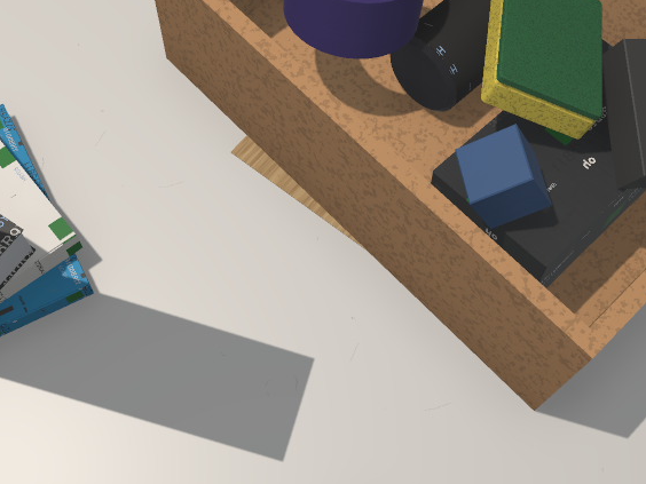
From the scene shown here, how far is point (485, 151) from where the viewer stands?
52.3 cm

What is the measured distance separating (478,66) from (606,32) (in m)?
0.114

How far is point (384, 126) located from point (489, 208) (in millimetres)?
160

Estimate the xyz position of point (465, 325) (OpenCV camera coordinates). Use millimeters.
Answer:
(94, 55, 570)

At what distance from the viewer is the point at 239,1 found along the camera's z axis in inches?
26.53

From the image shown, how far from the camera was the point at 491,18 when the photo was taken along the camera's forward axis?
58.4 cm

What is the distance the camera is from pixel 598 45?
574 millimetres

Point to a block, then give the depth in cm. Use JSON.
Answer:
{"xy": [502, 176], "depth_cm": 51.1}

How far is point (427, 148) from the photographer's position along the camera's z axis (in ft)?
2.141

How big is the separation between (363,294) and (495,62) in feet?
0.590

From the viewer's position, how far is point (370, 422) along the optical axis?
56.8 centimetres

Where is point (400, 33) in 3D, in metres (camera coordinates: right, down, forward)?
(0.053, -0.142, 0.595)

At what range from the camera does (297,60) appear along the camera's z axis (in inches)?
26.78

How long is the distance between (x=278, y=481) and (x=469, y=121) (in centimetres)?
30.2

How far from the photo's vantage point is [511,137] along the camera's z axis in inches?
20.37

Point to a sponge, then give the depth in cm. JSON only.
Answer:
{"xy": [544, 53], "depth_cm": 55.1}
